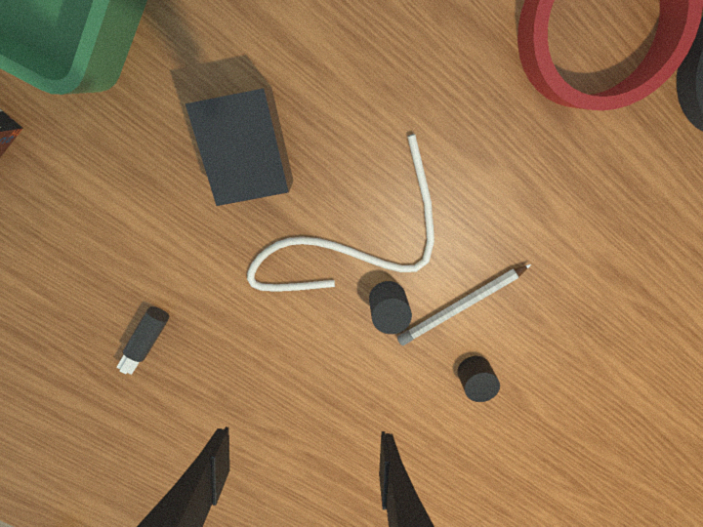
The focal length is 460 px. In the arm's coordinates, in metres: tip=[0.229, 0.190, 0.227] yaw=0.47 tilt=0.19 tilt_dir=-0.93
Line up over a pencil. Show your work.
Pencil: pixel (461, 304)
Spot straight below the gripper: (323, 234)
Error right in the picture: about 0.100 m
Error up in the picture: about -0.048 m
Picture right, in the arm's axes = (cos(yaw), sin(yaw)) = (cos(0.47), sin(0.47)) = (0.892, 0.453)
Picture up, in the arm's axes = (-sin(yaw), cos(yaw)) = (-0.453, 0.892)
Move = error right * picture right + error up * picture up = 0.100 * (0.892, 0.453) + (-0.048) * (-0.453, 0.892) = (0.111, 0.002) m
New position = tip + move = (0.229, 0.190) + (0.111, 0.002) = (0.340, 0.192) m
Length of the move = sqrt(0.111^2 + 0.002^2) = 0.111 m
Already lined up (within 0.02 m)? 0.111 >= 0.02, so no
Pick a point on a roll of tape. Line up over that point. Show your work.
Roll of tape: pixel (631, 89)
Spot straight below the gripper: (323, 234)
Error right in the picture: about 0.176 m
Error up in the picture: about 0.099 m
Picture right, in the arm's axes = (cos(yaw), sin(yaw)) = (cos(0.47), sin(0.47)) = (0.892, 0.453)
Picture up, in the arm's axes = (-sin(yaw), cos(yaw)) = (-0.453, 0.892)
Move = error right * picture right + error up * picture up = 0.176 * (0.892, 0.453) + 0.099 * (-0.453, 0.892) = (0.112, 0.168) m
New position = tip + move = (0.229, 0.190) + (0.112, 0.168) = (0.341, 0.358) m
Length of the move = sqrt(0.112^2 + 0.168^2) = 0.202 m
Already lined up (within 0.02 m)? 0.202 >= 0.02, so no
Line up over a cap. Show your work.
Cap: pixel (390, 307)
Spot straight below the gripper: (323, 234)
Error right in the picture: about 0.045 m
Error up in the picture: about -0.041 m
Picture right, in the arm's axes = (cos(yaw), sin(yaw)) = (cos(0.47), sin(0.47)) = (0.892, 0.453)
Picture up, in the arm's axes = (-sin(yaw), cos(yaw)) = (-0.453, 0.892)
Move = error right * picture right + error up * picture up = 0.045 * (0.892, 0.453) + (-0.041) * (-0.453, 0.892) = (0.059, -0.016) m
New position = tip + move = (0.229, 0.190) + (0.059, -0.016) = (0.288, 0.174) m
Length of the move = sqrt(0.059^2 + (-0.016)^2) = 0.061 m
Already lined up (within 0.02 m)? 0.061 >= 0.02, so no
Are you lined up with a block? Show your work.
Block: pixel (241, 145)
Spot straight below the gripper: (323, 234)
Error right in the picture: about -0.046 m
Error up in the picture: about 0.062 m
Picture right, in the arm's axes = (cos(yaw), sin(yaw)) = (cos(0.47), sin(0.47)) = (0.892, 0.453)
Picture up, in the arm's axes = (-sin(yaw), cos(yaw)) = (-0.453, 0.892)
Move = error right * picture right + error up * picture up = -0.046 * (0.892, 0.453) + 0.062 * (-0.453, 0.892) = (-0.069, 0.034) m
New position = tip + move = (0.229, 0.190) + (-0.069, 0.034) = (0.160, 0.224) m
Length of the move = sqrt((-0.069)^2 + 0.034^2) = 0.077 m
Lined up (within 0.02 m)? 0.077 >= 0.02, so no
